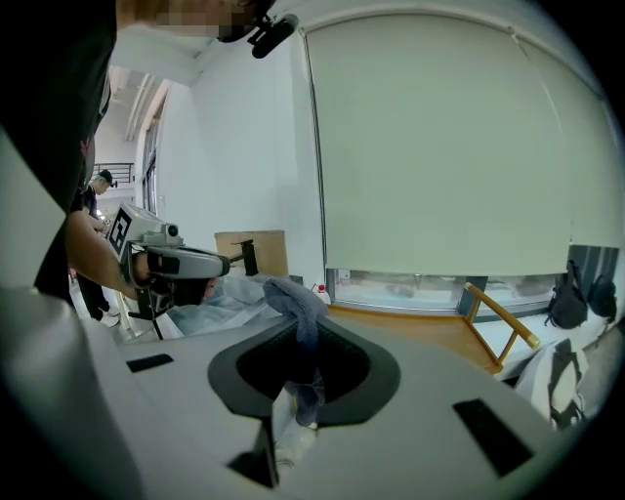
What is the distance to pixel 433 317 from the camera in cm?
45.7

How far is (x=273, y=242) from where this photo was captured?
68.6 centimetres

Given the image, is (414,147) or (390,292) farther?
(390,292)

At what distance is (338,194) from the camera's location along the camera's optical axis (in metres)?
0.743

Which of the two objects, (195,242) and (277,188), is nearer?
(277,188)

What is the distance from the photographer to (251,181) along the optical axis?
69.9 centimetres

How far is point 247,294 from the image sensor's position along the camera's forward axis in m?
0.631

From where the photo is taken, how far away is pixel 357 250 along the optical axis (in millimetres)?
754

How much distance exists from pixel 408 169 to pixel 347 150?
0.321m

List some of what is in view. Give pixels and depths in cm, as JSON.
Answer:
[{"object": "crumpled grey-blue cloth", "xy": [294, 301], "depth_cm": 10.5}]

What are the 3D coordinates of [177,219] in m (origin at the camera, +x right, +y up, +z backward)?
(-1.469, 0.296, -1.252)

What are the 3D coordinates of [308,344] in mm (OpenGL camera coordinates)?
(-3, -71, -95)

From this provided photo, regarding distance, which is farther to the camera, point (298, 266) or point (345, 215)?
point (345, 215)

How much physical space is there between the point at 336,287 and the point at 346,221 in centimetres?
53.7

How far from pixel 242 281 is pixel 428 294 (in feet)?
4.118

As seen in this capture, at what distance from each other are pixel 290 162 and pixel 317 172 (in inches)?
8.18

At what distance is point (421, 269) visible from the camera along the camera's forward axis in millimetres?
630

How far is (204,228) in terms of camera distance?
987mm
